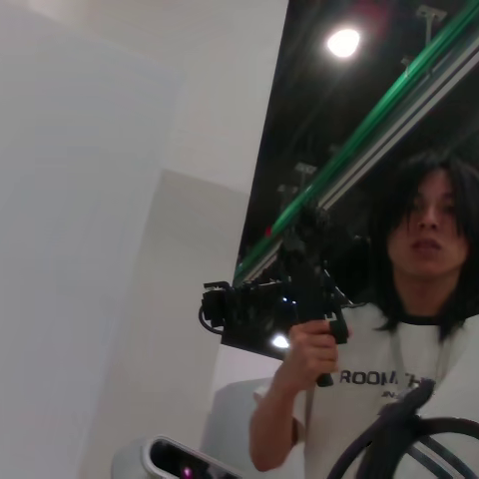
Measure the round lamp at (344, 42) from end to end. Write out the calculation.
Real size ~ 18.8 cm
Edge pixels: (335, 32), (355, 53)
Size in pixels = sqrt((355 - 335)**2 + (53 - 32)**2) = 29 px
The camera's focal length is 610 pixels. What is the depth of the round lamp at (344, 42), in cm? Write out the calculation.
Distance from the camera = focal length * real size / size in pixels = 610 * 18.8 / 29 = 395.4 cm
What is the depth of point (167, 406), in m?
1.87
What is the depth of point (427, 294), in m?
1.02
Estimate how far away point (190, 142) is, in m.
2.34
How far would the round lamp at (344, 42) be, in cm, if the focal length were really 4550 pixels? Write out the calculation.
Distance from the camera = focal length * real size / size in pixels = 4550 * 18.8 / 29 = 2949.7 cm
